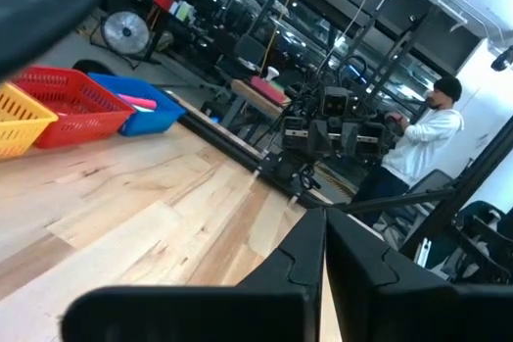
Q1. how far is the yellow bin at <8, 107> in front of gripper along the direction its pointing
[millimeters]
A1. 247 mm

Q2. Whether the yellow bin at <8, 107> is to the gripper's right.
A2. nope

